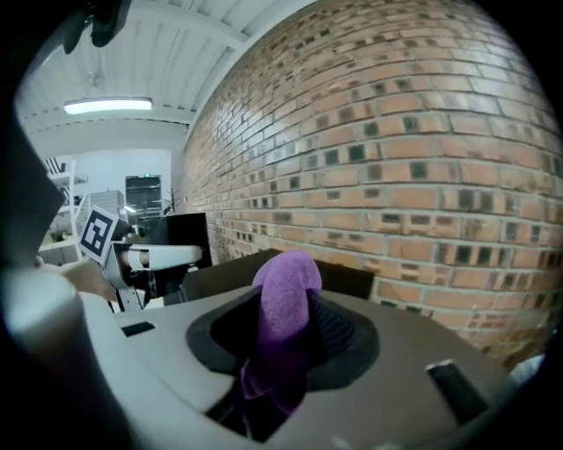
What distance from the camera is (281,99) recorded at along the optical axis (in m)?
0.439

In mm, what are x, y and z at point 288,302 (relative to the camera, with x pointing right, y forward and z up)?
(4, 82, -56)

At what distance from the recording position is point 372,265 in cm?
30.9

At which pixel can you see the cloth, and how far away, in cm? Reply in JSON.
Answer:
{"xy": [286, 282], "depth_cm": 8.9}

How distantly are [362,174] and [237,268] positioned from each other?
1.437 feet

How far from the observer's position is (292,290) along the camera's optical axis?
0.087 metres

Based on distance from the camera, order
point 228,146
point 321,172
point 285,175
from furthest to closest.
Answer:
point 228,146, point 285,175, point 321,172

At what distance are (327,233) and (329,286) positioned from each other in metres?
0.166

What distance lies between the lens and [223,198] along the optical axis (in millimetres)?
885

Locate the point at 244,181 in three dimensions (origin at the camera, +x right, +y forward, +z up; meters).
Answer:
(-0.204, 0.671, 0.212)

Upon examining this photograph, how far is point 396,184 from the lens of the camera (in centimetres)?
25.1

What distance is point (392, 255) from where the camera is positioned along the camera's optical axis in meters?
0.272

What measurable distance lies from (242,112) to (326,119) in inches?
22.37

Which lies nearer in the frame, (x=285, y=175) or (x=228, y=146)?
(x=285, y=175)

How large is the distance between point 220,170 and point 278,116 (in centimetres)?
60.5

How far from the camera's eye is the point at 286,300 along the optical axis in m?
0.083

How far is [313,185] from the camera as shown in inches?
15.96

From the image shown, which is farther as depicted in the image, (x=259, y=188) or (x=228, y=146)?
(x=228, y=146)
